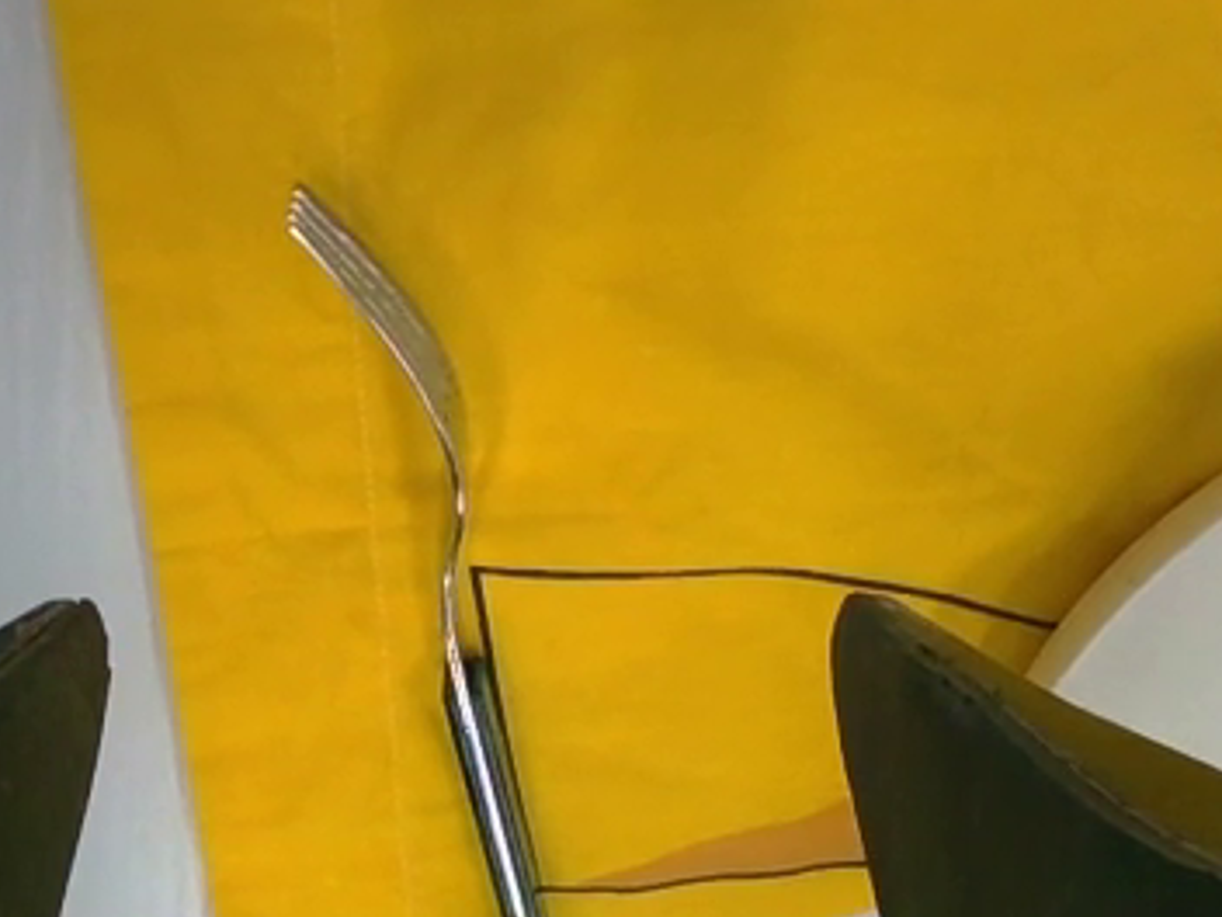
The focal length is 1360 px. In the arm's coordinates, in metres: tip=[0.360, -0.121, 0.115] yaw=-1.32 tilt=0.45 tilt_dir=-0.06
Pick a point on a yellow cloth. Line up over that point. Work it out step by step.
Yellow cloth: pixel (911, 88)
Where the gripper would land: (389, 332)
Offset right in the image ≈ 0.089 m
Offset up in the image ≈ 0.039 m
Image right, in the arm's axes = (cos(yaw), sin(yaw)) = (cos(-1.32), sin(-1.32)) = (0.248, -0.969)
Image up, in the arm's axes = (-sin(yaw), cos(yaw)) = (0.969, 0.248)
Move = offset right × image right + offset up × image up = 0.089 × (0.248, -0.969) + 0.039 × (0.969, 0.248) = (0.060, -0.077) m
Goal = tip + move = (0.360, -0.121) + (0.060, -0.077) = (0.420, -0.198) m
Distance to move = √(0.060² + (-0.077)²) = 0.098 m
Lined up before the move (within 0.02 m)? 0.098 ≥ 0.02, so no
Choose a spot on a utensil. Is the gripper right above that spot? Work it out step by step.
Utensil: pixel (473, 696)
Where the gripper would land: (389, 332)
Offset right in the image ≈ 0.016 m
Offset up in the image ≈ -0.080 m
Image right, in the arm's axes = (cos(yaw), sin(yaw)) = (cos(-1.32), sin(-1.32)) = (0.248, -0.969)
Image up, in the arm's axes = (-sin(yaw), cos(yaw)) = (0.969, 0.248)
Move = offset right × image right + offset up × image up = 0.016 × (0.248, -0.969) + (-0.080) × (0.969, 0.248) = (-0.074, -0.035) m
Goal = tip + move = (0.360, -0.121) + (-0.074, -0.035) = (0.286, -0.156) m
Distance to move = √((-0.074)² + (-0.035)²) = 0.082 m
Lined up (within 0.02 m)? 0.082 ≥ 0.02, so no
